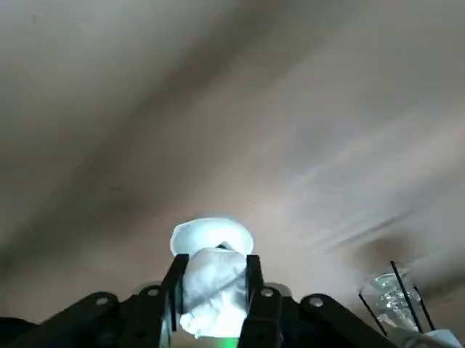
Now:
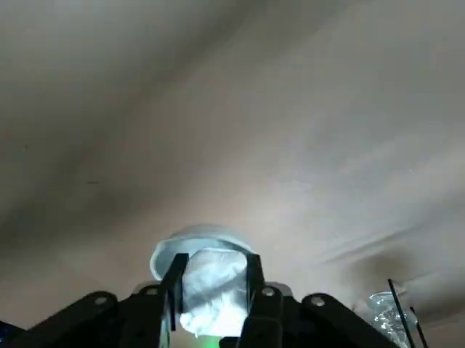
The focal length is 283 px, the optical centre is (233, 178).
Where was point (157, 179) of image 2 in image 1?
[171, 184]
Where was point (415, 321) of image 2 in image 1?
[419, 298]
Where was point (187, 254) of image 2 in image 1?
on the gripper
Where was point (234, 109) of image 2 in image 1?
[237, 116]
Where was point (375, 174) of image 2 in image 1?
[369, 165]
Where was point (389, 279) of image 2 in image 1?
[391, 261]
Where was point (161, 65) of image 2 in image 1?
[170, 84]
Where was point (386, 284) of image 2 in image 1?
[389, 266]
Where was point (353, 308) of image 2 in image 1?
[360, 291]
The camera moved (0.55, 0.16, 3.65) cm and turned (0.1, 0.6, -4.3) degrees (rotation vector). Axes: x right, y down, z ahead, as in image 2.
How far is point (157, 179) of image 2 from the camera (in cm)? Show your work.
Same point in image 1: (171, 184)
Lens distortion: small
Corrected for the turn = (171, 184) rotated by (-0.1, -0.6, 4.3) degrees = (168, 180)
Disparity in x = 168 − 157 = 11 px
Pixels from centre = 168 − 233 = -65 px
Depth = (focal length × move right − pixels from centre × move ahead) ÷ disparity = (283 × 0.55 − (-65) × 3.65) ÷ 11 = (155.65 − (-237.25)) ÷ 11 = 392.9 ÷ 11 = 35.7 cm
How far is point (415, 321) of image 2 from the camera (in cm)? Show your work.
Same point in image 1: (419, 298)
Lens distortion: small
Corrected for the turn = (419, 298) rotated by (-0.1, -0.6, 4.3) degrees = (405, 311)
Disparity in x = 405 − 415 = -10 px
Pixels from centre = 405 − 233 = 172 px
Depth = (focal length × move right − pixels from centre × move ahead) ÷ disparity = (283 × 0.55 − 172 × 3.65) ÷ (-10) = (155.65 − 627.8) ÷ (-10) = -472.15 ÷ (-10) = 47.2 cm
